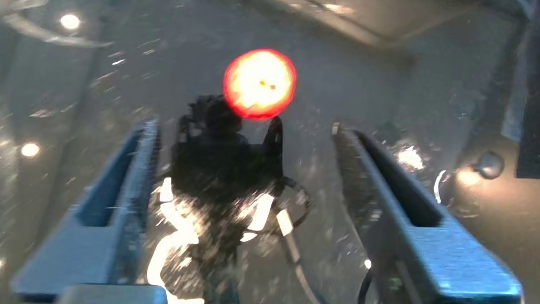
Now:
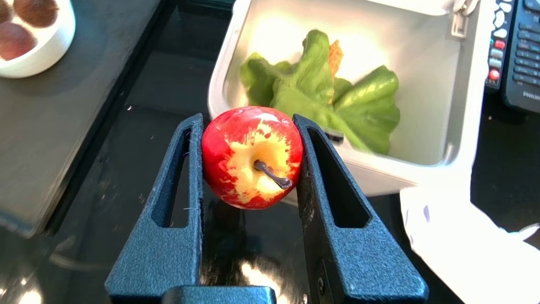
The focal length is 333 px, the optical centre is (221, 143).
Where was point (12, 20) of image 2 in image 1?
out of view
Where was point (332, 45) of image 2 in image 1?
out of view
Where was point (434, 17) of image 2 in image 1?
out of view
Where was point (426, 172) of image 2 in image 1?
out of view
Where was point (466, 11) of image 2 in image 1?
out of view
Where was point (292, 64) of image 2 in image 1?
out of view
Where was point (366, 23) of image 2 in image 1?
out of view
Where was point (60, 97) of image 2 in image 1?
out of view
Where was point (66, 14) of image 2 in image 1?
out of view
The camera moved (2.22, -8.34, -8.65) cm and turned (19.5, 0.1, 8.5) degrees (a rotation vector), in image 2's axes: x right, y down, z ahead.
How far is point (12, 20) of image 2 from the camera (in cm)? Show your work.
Same point in image 1: out of view, so can't triangulate
Depth by eye ≈ 31.3 cm
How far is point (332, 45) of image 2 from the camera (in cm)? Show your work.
Same point in image 1: out of view, so can't triangulate
Depth by eye ≈ 29.7 cm
